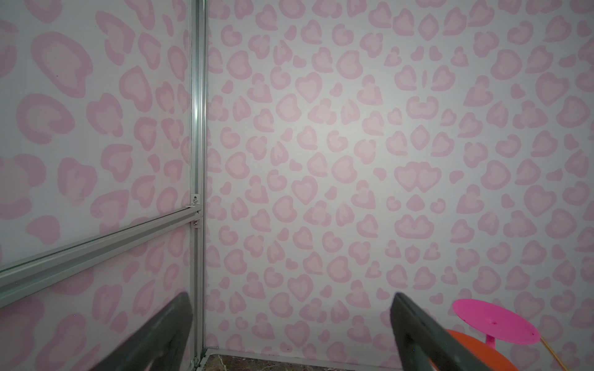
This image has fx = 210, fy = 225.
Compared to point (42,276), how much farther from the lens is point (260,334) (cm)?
37.5
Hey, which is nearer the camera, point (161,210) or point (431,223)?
point (161,210)
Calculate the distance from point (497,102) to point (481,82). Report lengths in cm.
6.4
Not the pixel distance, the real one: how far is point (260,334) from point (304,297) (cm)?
17.4
